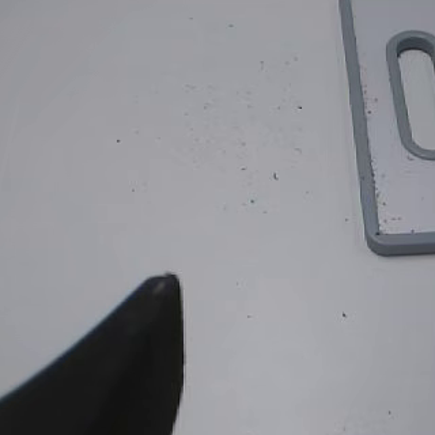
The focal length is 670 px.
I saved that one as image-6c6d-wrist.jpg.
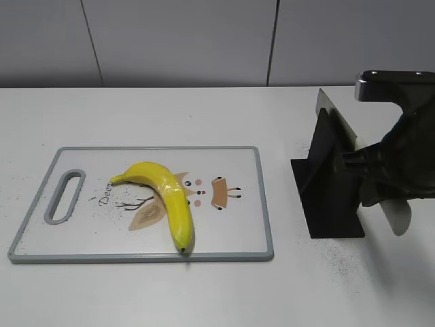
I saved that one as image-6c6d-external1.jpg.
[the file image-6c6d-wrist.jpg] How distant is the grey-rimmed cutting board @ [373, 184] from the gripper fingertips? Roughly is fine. 28 centimetres
